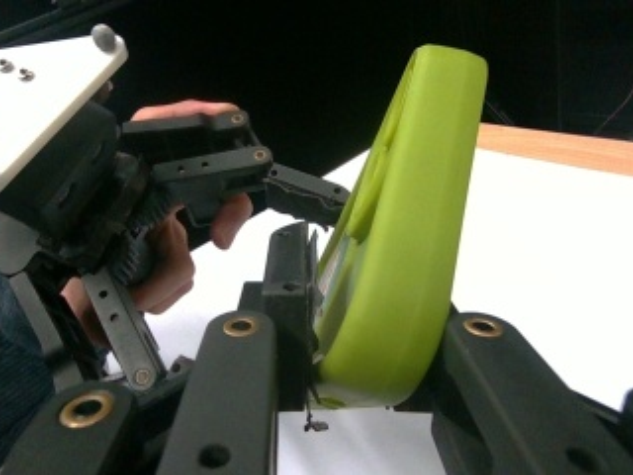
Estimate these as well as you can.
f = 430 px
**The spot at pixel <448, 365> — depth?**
The spot at pixel <448, 365> sits about 72 millimeters away.

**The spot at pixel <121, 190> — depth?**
The spot at pixel <121, 190> sits about 163 millimeters away.

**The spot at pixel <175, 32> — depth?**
The spot at pixel <175, 32> sits about 1001 millimeters away.

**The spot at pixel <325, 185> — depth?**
The spot at pixel <325, 185> sits about 176 millimeters away.

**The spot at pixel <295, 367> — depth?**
The spot at pixel <295, 367> sits about 78 millimeters away.

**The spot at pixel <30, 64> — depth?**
The spot at pixel <30, 64> sits about 128 millimeters away.

